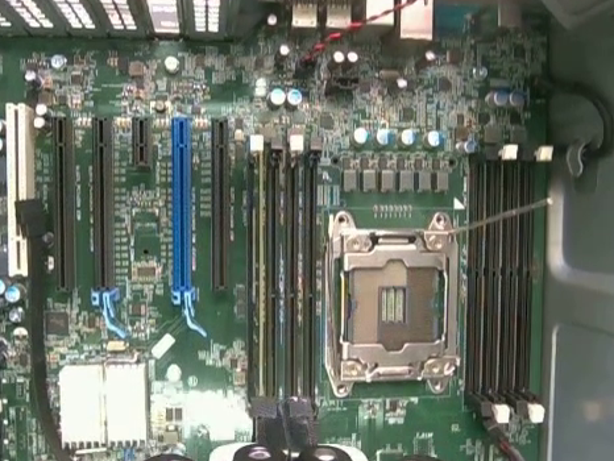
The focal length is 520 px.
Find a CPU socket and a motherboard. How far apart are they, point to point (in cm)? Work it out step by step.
CPU socket: at (391, 278), depth ≈ 28.7 cm
Motherboard: at (262, 202), depth ≈ 27.8 cm
Offset in the image plane ≈ 8.3 cm
Depth offset = 28.7 - 27.8 = 0.9 cm
Total distance = sqrt(offset in the image plane^2 + depth offset^2) = sqrt(8.3^2 + 0.9^2) = 8.3 cm
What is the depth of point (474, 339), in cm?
29.2
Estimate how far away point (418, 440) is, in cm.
29.6
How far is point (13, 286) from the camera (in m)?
0.266
